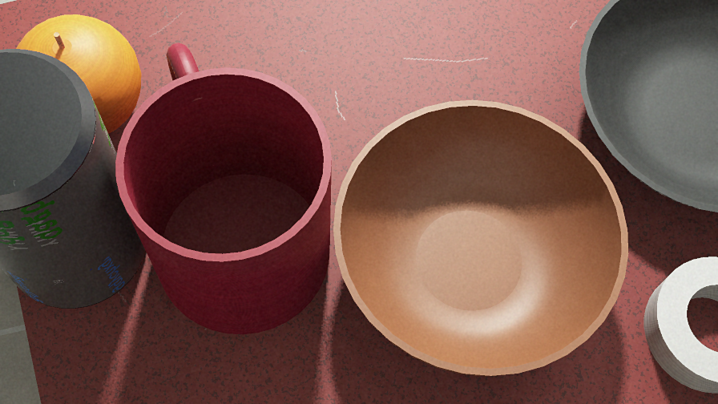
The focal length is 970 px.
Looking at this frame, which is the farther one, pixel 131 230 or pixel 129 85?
pixel 129 85

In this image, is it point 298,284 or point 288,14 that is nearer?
point 298,284

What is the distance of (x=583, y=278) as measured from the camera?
1.437 feet

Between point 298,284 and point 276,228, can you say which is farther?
point 276,228

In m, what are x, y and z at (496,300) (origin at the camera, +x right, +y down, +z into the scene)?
(0.064, 0.046, 0.448)

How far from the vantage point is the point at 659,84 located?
49.8 centimetres

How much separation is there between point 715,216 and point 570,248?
8.1cm

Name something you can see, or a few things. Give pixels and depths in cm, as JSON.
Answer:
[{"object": "bowl", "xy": [481, 238], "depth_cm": 46.0}, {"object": "mug", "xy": [229, 194], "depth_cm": 46.5}, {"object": "can", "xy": [59, 187], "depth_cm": 34.0}]

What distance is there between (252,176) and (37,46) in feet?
0.376

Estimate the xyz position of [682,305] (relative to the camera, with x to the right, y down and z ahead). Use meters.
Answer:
(0.145, 0.047, 0.434)

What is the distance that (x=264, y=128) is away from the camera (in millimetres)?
422

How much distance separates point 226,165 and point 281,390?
0.356 ft

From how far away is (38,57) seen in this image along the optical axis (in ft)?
1.167

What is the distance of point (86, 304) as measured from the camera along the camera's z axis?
43.7cm

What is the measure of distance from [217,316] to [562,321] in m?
0.152

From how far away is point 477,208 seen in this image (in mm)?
466

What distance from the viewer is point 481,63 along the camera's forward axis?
19.83 inches

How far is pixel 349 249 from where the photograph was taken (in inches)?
16.93
